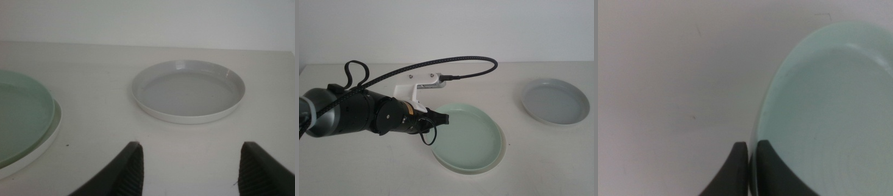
### Would moving the gripper 20 in in its pointing direction leave it still before the mint bowl seen at column 11, row 120?
no

### how far sideways is the mint bowl seen at column 11, row 120 from the tool tip
Answer in a sentence.
The lateral move that lines the hand up with the mint bowl seen at column 11, row 120 is 9.7 in to the left.

